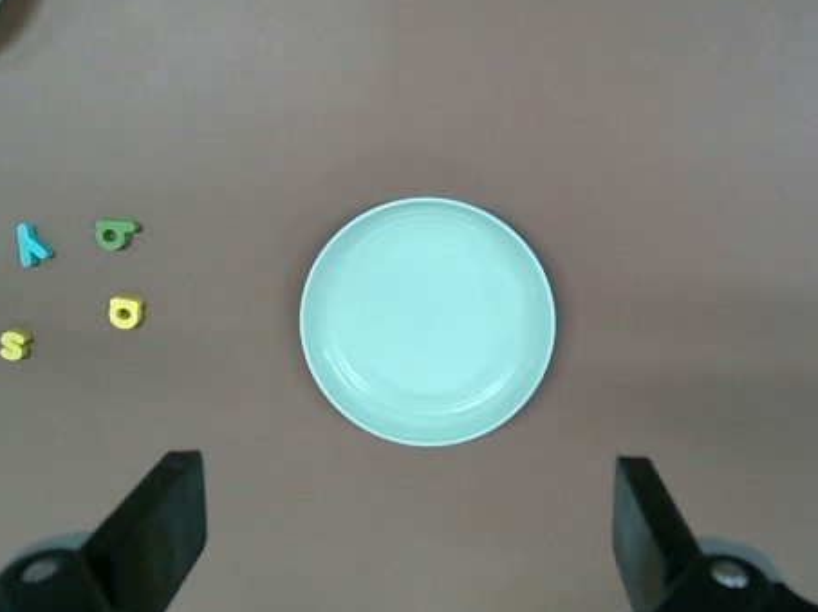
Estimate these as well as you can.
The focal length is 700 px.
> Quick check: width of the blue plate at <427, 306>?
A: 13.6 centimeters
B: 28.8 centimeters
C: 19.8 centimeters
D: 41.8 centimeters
C
